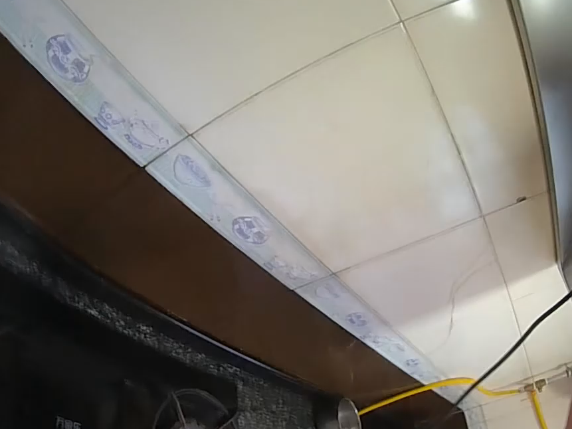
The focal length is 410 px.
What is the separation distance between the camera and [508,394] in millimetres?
1261

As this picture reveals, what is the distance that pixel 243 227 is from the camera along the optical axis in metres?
0.56

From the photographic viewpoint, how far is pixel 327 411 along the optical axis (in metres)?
1.09

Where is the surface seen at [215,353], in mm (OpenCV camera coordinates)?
(-168, 308, 881)

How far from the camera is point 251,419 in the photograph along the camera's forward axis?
865 mm

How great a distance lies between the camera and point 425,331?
0.83 meters

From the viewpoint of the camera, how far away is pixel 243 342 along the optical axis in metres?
0.92

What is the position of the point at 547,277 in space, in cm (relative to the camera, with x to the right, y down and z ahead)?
(51.2, 11.9, 68.2)

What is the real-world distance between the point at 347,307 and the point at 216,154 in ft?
1.33

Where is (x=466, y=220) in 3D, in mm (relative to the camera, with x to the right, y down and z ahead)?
(264, 6, 560)

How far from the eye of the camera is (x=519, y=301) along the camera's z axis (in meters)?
0.75

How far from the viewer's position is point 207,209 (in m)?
0.53

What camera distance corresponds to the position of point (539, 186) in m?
0.50
